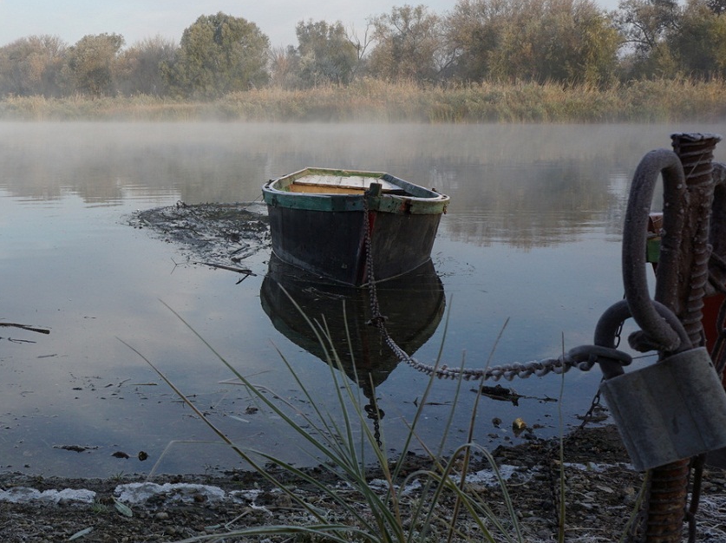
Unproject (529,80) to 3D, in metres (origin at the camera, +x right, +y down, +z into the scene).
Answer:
(7.77, -8.99, 39.20)

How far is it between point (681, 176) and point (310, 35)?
5455 cm

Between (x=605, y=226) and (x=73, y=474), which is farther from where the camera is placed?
(x=605, y=226)

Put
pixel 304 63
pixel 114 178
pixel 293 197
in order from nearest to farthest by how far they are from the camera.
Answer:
pixel 293 197, pixel 114 178, pixel 304 63

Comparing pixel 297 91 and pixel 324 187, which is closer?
pixel 324 187

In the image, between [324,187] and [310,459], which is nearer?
[310,459]

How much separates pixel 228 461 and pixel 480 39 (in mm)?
40366

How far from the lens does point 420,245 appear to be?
9417 mm

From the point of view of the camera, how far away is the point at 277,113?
43523mm

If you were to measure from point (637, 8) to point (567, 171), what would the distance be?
71.1 ft

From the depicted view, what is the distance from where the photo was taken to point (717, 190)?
1586mm

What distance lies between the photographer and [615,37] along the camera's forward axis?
38076mm

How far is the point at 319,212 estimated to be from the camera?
857cm

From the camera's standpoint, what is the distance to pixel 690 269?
1.47 meters

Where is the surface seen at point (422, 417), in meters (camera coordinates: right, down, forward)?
(0.38, 0.93, 5.21)

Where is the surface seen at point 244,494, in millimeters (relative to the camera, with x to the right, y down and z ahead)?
(-569, 1067, 3833)

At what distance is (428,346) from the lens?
23.0 ft

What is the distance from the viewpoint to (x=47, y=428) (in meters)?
4.86

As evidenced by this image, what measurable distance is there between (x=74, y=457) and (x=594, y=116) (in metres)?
33.3

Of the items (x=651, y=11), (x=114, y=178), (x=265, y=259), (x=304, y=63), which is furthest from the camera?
(x=304, y=63)

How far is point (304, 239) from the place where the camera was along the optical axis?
9023 millimetres

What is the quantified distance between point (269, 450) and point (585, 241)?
329 inches

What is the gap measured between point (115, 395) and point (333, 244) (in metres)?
3.61
